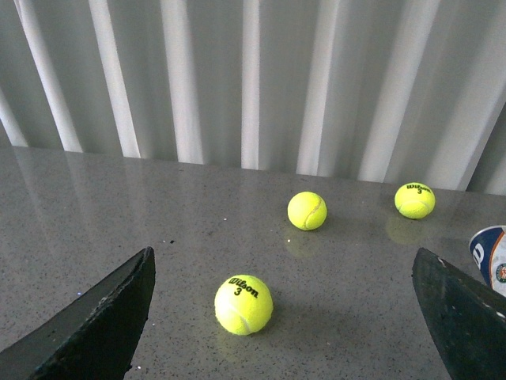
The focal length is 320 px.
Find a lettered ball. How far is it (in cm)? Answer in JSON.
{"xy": [415, 199], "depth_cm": 57.6}
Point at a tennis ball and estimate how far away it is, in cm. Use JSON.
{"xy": [243, 300], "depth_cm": 34.5}
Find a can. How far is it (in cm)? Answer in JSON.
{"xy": [487, 245], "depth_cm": 40.2}
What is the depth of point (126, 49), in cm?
63.9
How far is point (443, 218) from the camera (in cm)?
61.2
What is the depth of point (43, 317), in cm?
38.1
